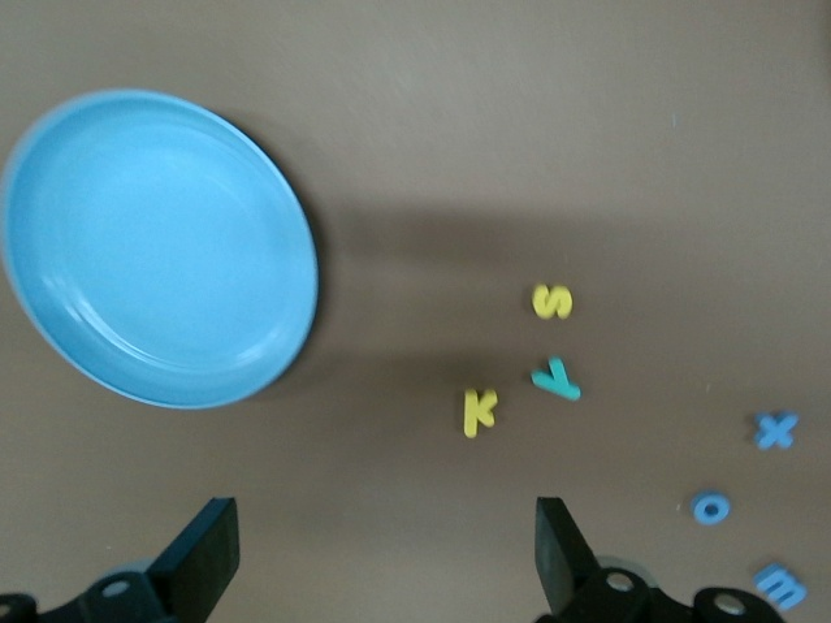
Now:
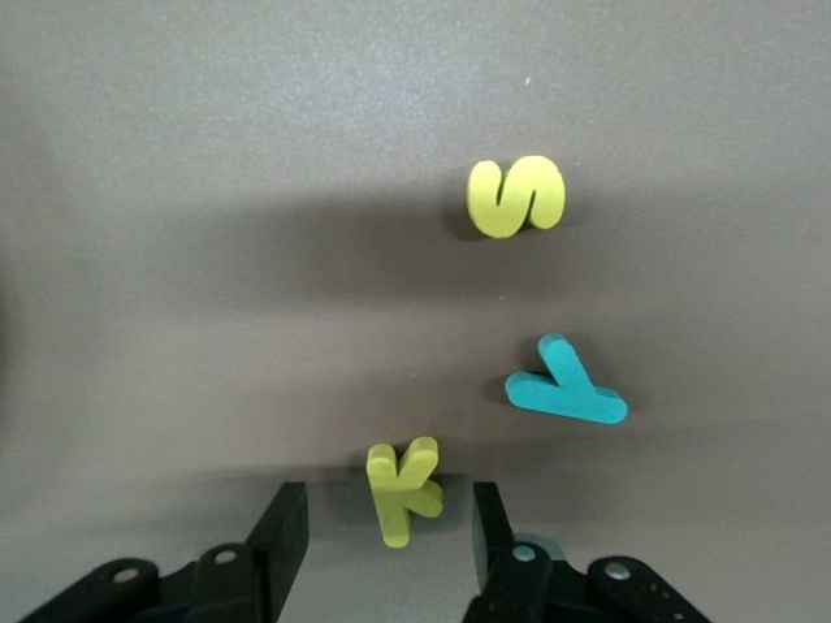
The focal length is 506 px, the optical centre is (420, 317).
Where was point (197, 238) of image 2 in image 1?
[419, 290]
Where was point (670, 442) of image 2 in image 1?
[598, 412]
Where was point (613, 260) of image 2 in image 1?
[587, 330]
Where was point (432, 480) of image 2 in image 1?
[490, 409]
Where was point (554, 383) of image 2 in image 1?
[553, 376]
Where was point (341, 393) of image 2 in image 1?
[461, 364]
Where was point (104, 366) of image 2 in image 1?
[363, 334]
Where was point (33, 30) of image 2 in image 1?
[380, 203]
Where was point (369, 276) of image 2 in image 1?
[486, 318]
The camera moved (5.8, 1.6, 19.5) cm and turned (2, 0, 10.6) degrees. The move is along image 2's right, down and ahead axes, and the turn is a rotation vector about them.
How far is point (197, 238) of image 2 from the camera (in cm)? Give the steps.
Match in image 1: (419, 290)
Lens distortion: small
Corrected for the turn = (419, 290) rotated by (-2, 0, -10.6) degrees = (416, 308)
Disparity in x = 416 − 197 = 219 px
Pixels from centre = 416 − 420 = -4 px
Depth = (focal length × move right − pixels from centre × move ahead) ÷ disparity = (506 × 5.8 − (-4) × 19.5) ÷ 219 = (2934.8 − (-78)) ÷ 219 = 3012.8 ÷ 219 = 13.8 cm
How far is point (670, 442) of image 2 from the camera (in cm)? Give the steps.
Match in image 1: (598, 412)
Lens distortion: small
Corrected for the turn = (598, 412) rotated by (-2, 0, -10.6) degrees = (615, 396)
Disparity in x = 615 − 670 = -55 px
Pixels from centre = 615 − 420 = 195 px
Depth = (focal length × move right − pixels from centre × move ahead) ÷ disparity = (506 × 5.8 − 195 × 19.5) ÷ (-55) = (2934.8 − 3802.5) ÷ (-55) = -867.7 ÷ (-55) = 15.8 cm
